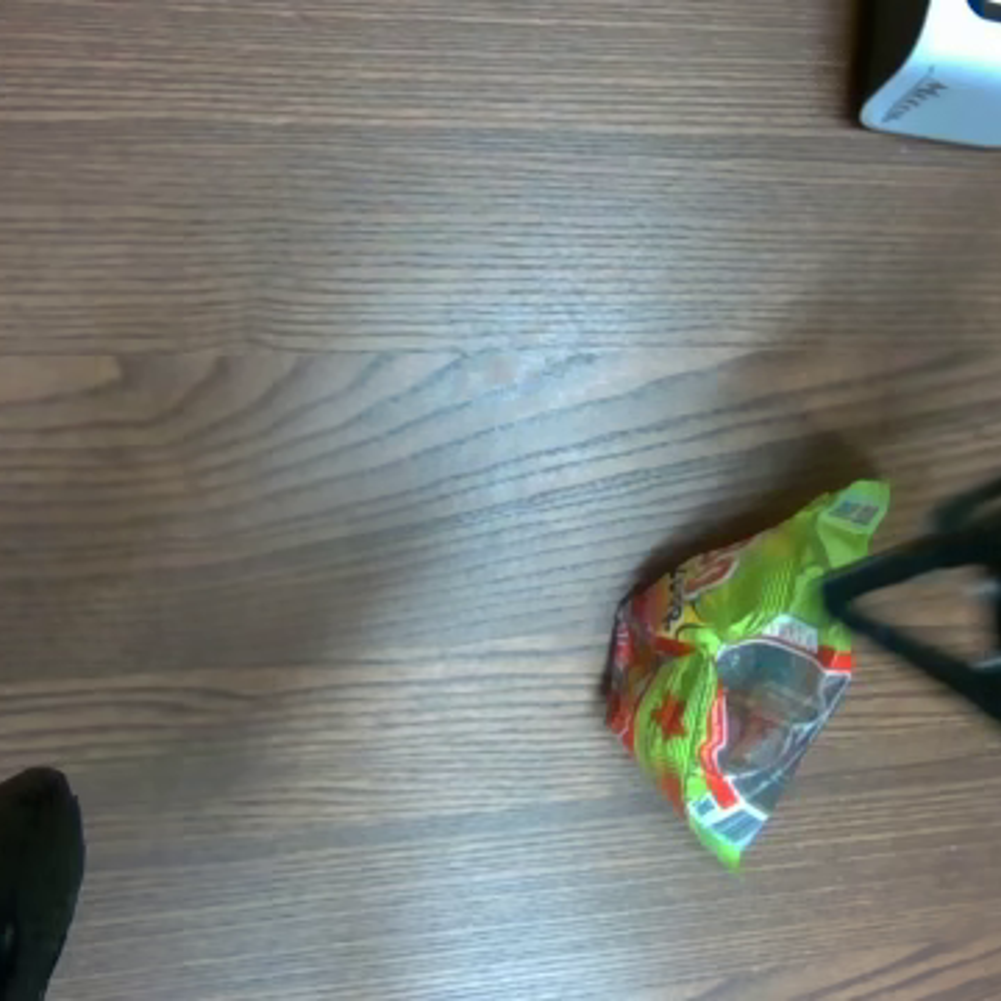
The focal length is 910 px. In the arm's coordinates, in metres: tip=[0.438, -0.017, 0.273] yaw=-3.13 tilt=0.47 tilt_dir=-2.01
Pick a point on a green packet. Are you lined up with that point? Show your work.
Green packet: pixel (735, 654)
Where the gripper would land: (392, 558)
Error right in the image ≈ 0.123 m
Error up in the image ≈ -0.031 m
Image right, in the arm's axes = (cos(yaw), sin(yaw)) = (cos(-3.13), sin(-3.13)) = (-1.000, -0.012)
Image up, in the arm's axes = (-sin(yaw), cos(yaw)) = (0.012, -1.000)
Move = error right * image right + error up * image up = 0.123 * (-1.000, -0.012) + (-0.031) * (0.012, -1.000) = (-0.123, 0.030) m
New position = tip + move = (0.438, -0.017) + (-0.123, 0.030) = (0.315, 0.013) m
Distance to move = sqrt((-0.123)^2 + 0.030^2) = 0.127 m
Lined up (within 0.02 m)? 0.127 >= 0.02, so no
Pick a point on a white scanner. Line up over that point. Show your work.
White scanner: pixel (988, 68)
Where the gripper would land: (392, 558)
Error right in the image ≈ 0.221 m
Error up in the image ≈ 0.193 m
Image right, in the arm's axes = (cos(yaw), sin(yaw)) = (cos(-3.13), sin(-3.13)) = (-1.000, -0.012)
Image up, in the arm's axes = (-sin(yaw), cos(yaw)) = (0.012, -1.000)
Move = error right * image right + error up * image up = 0.221 * (-1.000, -0.012) + 0.193 * (0.012, -1.000) = (-0.219, -0.196) m
New position = tip + move = (0.438, -0.017) + (-0.219, -0.196) = (0.219, -0.213) m
Distance to move = sqrt((-0.219)^2 + (-0.196)^2) = 0.294 m
Lined up to begin with (within 0.02 m)? 0.294 >= 0.02, so no
